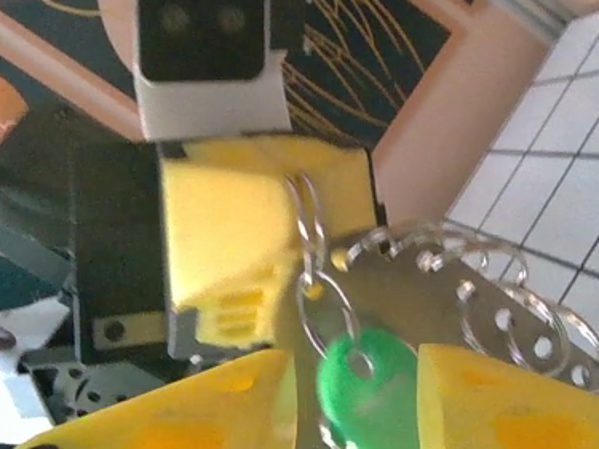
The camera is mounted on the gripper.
In the wrist camera, up or down from the end effector centerline, how far is the green key near (368, 393) in centimetres? Roughly is fine. Answer in JSON. Use signs: + is up.
Answer: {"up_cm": -2}
